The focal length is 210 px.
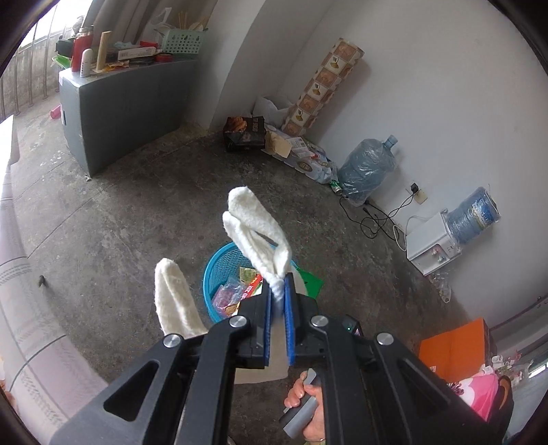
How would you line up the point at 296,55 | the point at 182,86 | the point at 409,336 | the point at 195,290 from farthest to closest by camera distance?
the point at 296,55
the point at 409,336
the point at 182,86
the point at 195,290

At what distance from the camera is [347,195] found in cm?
124.2

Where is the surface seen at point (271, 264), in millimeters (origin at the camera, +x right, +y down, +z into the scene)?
(-1, 19, 116)

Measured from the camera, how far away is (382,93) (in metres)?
0.960

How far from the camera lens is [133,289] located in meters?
0.506

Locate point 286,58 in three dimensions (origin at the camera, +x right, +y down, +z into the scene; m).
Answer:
(0.073, -1.040, 0.954)

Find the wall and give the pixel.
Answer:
(428, 85)

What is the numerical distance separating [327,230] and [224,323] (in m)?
0.986

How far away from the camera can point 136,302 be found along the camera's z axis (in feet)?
1.614

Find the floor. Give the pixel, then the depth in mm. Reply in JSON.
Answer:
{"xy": [144, 191], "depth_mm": 685}

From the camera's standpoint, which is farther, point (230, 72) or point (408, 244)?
point (408, 244)

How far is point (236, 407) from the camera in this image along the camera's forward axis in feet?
1.460

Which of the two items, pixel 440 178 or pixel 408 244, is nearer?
pixel 440 178

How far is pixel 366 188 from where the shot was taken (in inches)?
46.21

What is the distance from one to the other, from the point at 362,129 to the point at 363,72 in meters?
0.390

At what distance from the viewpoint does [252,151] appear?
1.099m

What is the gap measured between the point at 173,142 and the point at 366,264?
3.802 feet

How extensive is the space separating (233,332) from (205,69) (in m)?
1.129

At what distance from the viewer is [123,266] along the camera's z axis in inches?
20.55
